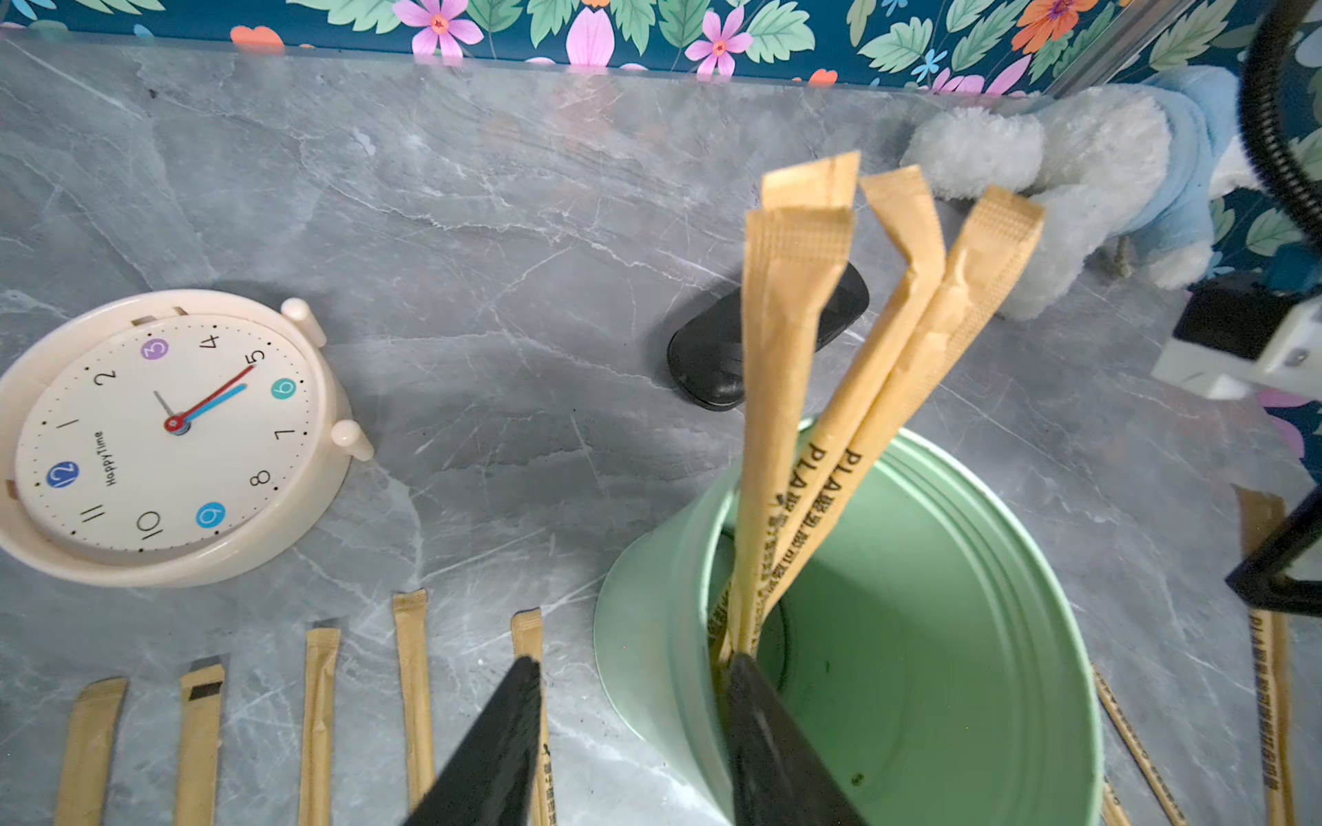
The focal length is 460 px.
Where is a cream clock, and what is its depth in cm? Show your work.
Location: (164, 436)
Endpoints: (186, 290), (186, 586)
Size in pixels = 586 - 290 = 296 px
Real size ≈ 12.8 cm
Depth = focal length · real size / size in pixels = 460 · 12.8 / 296 = 19.9 cm
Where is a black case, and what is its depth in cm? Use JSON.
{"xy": [715, 358], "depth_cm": 27.2}
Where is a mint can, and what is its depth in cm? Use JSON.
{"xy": [930, 608], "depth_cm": 14.9}
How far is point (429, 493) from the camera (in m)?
0.242
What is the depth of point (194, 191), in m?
0.276
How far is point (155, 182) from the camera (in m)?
0.273
